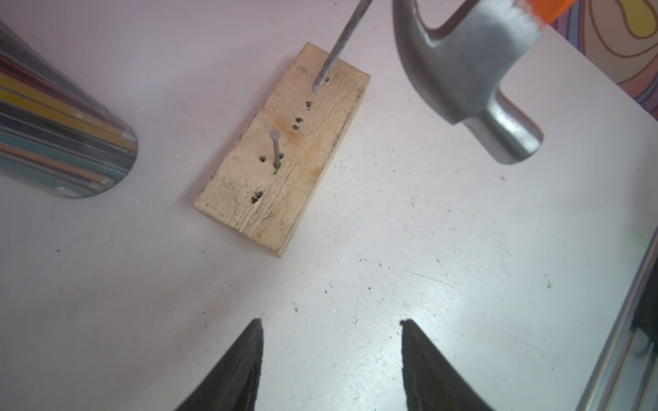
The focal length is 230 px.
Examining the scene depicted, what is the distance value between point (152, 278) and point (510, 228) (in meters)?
0.371

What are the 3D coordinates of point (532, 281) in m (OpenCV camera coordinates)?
(0.222, 0.081, 0.252)

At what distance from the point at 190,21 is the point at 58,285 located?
293 mm

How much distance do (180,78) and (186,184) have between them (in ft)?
0.401

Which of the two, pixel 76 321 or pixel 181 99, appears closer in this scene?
pixel 76 321

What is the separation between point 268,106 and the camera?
22.1 centimetres

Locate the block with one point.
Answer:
(281, 185)

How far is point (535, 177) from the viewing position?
11.64 inches

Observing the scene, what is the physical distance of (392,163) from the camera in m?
0.269

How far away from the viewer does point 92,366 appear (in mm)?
175

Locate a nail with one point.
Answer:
[338,49]

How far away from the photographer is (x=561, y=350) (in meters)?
0.234

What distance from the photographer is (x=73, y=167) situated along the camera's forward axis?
0.178m

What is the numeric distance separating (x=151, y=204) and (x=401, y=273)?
24.8 cm

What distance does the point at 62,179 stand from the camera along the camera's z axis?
0.181 m

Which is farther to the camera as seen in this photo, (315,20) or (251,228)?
(315,20)

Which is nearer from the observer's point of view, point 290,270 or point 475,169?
point 290,270

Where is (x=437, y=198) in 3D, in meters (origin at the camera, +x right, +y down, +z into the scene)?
(0.123, -0.004, 0.264)

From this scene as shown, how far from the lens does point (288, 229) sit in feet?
0.620
